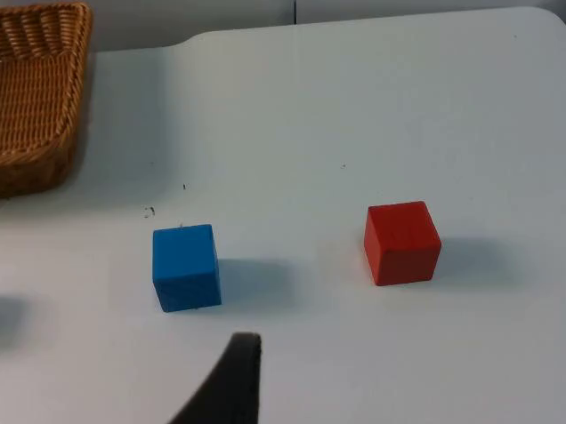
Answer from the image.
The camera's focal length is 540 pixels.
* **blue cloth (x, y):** Not visible.
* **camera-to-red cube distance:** 428mm.
